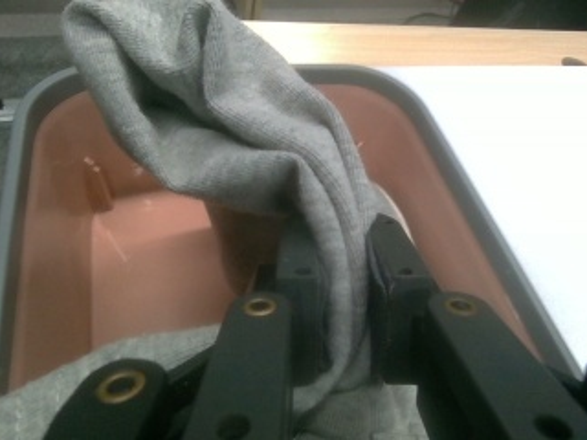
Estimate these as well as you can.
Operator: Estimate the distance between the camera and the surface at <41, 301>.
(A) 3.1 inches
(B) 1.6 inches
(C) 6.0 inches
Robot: C
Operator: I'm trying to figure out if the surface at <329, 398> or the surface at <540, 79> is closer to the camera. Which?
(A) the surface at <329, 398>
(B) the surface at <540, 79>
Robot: A
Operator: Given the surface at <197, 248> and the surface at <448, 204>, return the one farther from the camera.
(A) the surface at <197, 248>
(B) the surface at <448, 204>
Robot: A
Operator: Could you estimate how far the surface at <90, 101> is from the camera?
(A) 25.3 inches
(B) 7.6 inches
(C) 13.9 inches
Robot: B
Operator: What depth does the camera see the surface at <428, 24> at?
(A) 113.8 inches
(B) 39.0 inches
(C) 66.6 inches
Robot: C
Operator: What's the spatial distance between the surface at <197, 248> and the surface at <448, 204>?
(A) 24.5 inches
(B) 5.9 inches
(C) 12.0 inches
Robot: B
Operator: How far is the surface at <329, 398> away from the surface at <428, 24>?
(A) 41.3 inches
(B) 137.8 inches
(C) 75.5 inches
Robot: C
